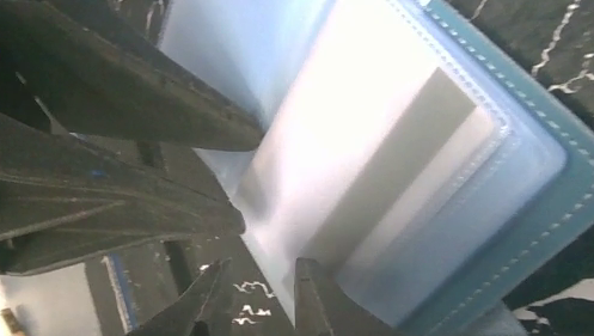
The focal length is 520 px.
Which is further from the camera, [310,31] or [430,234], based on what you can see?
[310,31]

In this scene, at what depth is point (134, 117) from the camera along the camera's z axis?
0.17 m

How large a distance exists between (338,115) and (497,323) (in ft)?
0.21

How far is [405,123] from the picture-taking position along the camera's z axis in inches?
4.85

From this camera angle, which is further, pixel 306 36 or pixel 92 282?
pixel 92 282

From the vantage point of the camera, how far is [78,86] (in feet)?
0.52

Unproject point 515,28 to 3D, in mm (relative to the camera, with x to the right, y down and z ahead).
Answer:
(46, -29, 113)

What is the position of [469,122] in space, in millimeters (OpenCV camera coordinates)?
(36, -9, 112)

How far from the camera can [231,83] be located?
0.17m

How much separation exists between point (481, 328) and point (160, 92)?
10.9cm

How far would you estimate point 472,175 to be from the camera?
113 mm

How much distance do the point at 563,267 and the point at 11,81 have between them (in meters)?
0.16

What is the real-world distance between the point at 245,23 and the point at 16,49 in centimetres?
6.8

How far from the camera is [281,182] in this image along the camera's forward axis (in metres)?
0.16

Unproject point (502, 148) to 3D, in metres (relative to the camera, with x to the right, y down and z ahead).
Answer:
(0.042, -0.004, 0.108)

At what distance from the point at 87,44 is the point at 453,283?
4.52 inches

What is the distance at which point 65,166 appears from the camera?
0.414 feet

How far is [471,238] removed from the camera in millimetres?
115

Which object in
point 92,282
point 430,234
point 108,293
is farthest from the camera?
point 92,282

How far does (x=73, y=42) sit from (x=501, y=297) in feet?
0.42

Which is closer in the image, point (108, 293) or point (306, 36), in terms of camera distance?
point (306, 36)

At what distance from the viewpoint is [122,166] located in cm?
13.7

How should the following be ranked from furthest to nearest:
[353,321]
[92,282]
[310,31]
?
[92,282]
[310,31]
[353,321]
